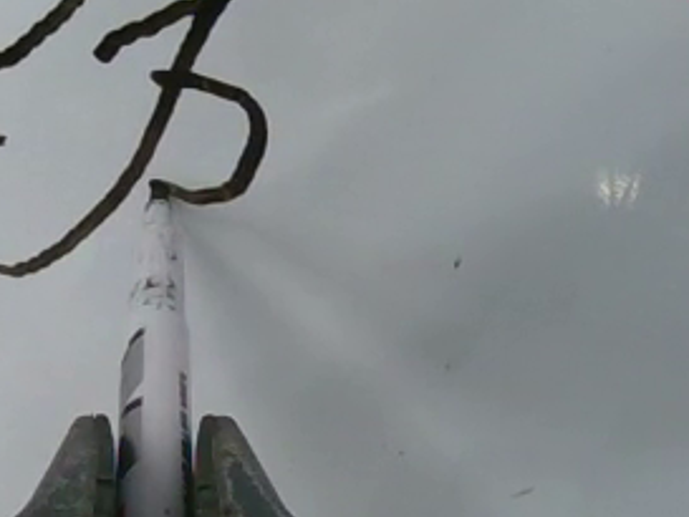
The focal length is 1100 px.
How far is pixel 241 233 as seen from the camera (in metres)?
0.186

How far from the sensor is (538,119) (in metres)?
0.156

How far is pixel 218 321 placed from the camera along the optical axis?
20.0 centimetres

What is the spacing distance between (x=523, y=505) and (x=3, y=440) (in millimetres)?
121

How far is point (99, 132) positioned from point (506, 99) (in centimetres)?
7.0

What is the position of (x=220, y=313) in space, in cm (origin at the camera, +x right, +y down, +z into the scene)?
(-2.3, 1.0, 19.9)

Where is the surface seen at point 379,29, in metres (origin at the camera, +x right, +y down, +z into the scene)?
(0.004, -0.032, 0.155)

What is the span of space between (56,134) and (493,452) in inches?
3.72

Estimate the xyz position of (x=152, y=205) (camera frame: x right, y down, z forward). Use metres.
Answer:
(-0.034, -0.009, 0.188)

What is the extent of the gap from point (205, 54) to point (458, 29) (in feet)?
0.131

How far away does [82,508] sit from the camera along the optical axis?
9.9 centimetres

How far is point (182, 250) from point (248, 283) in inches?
0.60

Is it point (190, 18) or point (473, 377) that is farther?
point (473, 377)

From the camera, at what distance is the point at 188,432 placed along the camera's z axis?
4.94 inches

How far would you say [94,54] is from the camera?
0.575 ft

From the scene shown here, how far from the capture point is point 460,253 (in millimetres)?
173

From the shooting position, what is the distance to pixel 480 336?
181mm

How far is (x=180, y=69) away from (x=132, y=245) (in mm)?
40

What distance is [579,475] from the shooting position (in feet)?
0.625
